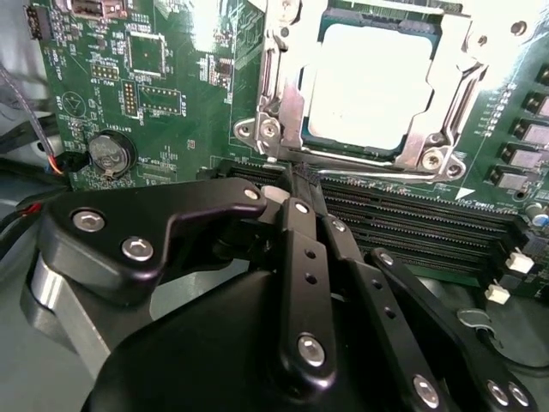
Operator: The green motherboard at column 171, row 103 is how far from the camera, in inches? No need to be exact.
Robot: 6
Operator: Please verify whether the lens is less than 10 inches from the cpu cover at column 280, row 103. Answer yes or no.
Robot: yes
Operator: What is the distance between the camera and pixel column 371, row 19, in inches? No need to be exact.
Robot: 5
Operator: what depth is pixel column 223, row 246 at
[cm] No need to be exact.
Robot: 11
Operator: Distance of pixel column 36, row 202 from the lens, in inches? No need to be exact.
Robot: 7
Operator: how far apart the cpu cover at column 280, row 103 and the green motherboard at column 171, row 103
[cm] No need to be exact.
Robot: 5
